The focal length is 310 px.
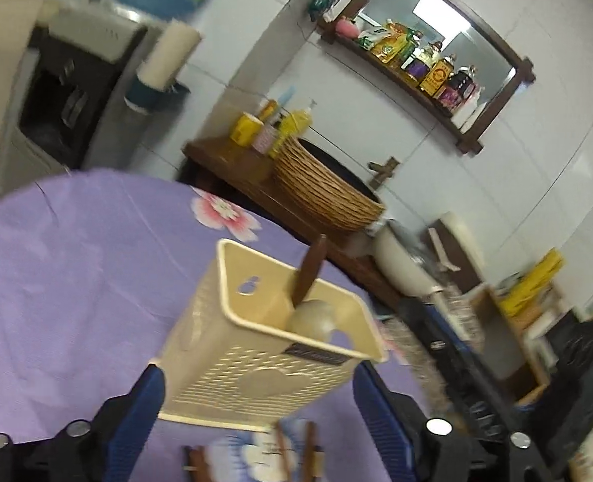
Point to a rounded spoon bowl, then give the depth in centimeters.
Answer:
[308, 316], 21.0 centimeters

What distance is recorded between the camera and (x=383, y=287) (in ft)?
2.81

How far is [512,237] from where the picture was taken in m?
1.18

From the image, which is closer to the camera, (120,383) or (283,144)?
(120,383)

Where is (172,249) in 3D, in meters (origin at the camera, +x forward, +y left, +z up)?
(0.392, 0.166, -0.009)

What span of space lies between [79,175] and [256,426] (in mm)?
410

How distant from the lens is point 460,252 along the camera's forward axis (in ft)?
3.26

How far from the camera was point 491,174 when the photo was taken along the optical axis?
1.11m

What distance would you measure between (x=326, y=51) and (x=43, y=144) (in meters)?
1.02

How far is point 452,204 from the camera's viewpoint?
1183 millimetres

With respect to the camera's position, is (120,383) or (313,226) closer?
(120,383)

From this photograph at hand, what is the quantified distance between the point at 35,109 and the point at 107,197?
0.58 m

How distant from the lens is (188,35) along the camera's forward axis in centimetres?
54.4

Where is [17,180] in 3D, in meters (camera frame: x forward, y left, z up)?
(0.630, 0.811, 0.223)

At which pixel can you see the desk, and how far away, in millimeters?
(24, 297), 199 millimeters

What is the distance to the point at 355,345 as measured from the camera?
0.25 meters

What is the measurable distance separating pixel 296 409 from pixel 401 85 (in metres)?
1.13

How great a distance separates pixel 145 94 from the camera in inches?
23.52

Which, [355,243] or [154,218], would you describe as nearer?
[154,218]
